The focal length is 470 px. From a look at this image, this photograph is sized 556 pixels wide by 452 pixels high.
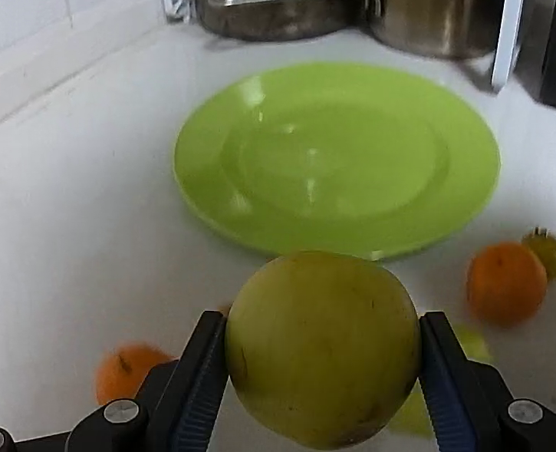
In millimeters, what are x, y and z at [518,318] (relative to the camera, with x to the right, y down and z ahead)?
(115, 46, 203)

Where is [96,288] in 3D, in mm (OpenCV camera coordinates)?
(-106, 36, 258)

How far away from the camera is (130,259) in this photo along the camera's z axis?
0.894 feet

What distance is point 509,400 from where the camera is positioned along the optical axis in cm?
7.7

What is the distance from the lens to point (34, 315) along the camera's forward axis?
0.245 meters

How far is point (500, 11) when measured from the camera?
1.295 ft

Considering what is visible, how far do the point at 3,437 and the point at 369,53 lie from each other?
45.7 cm

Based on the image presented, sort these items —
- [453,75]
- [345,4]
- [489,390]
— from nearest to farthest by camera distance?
[489,390]
[453,75]
[345,4]

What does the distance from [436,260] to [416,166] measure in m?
0.078

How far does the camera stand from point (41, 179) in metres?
0.336

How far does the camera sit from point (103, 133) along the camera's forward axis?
0.375 meters

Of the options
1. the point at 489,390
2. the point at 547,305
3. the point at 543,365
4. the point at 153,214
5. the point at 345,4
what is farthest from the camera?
the point at 345,4

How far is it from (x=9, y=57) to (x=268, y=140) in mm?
294

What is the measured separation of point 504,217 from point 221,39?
1.198ft

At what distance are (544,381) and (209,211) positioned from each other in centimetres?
20.1

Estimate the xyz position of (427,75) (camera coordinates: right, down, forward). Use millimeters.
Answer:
(138, -140, 409)

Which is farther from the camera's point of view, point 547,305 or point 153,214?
point 153,214

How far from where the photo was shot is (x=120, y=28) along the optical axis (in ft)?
1.602

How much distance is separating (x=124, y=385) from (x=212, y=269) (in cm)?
9.8

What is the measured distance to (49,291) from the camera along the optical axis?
258mm

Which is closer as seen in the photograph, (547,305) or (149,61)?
(547,305)

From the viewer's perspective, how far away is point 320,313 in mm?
98

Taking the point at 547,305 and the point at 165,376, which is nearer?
the point at 165,376
